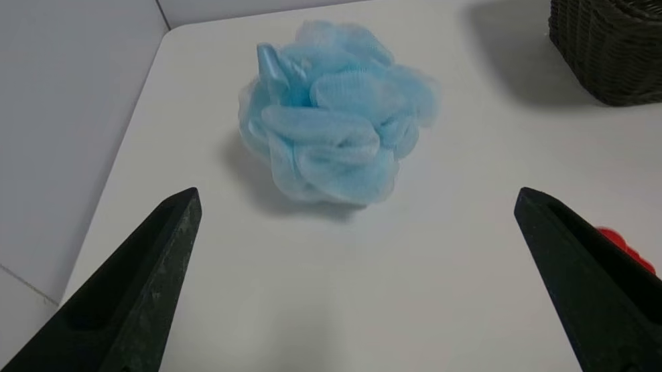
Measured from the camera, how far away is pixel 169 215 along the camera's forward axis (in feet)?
0.339

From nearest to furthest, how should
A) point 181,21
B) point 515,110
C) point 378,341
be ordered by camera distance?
point 378,341 → point 515,110 → point 181,21

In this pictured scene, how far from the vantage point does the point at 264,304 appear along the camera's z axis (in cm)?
31.7

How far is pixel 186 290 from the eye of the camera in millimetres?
332

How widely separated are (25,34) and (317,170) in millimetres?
263

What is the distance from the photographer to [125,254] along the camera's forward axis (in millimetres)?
89

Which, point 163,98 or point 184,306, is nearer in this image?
point 184,306

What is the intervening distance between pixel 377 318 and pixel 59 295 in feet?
0.875

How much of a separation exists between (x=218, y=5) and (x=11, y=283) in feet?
1.379

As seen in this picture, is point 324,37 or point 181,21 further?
point 181,21

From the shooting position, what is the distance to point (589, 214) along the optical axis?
33.2 centimetres

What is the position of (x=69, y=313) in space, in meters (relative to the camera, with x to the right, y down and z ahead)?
(-0.046, 0.023, 0.074)

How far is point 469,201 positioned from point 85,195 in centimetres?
34.5

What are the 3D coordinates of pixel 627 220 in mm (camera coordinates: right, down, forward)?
(222, 26, 327)

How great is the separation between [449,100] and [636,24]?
15.7 centimetres

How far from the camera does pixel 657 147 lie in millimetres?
361

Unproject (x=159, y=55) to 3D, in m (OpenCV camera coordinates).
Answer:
(-0.217, -0.165, 0.547)

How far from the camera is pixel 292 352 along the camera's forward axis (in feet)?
0.960

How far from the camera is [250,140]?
33.2 cm

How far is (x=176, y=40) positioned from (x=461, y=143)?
0.394 metres

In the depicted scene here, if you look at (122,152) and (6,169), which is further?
(122,152)

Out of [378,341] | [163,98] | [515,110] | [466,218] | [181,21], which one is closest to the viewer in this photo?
[378,341]

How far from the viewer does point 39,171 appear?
34.2 cm
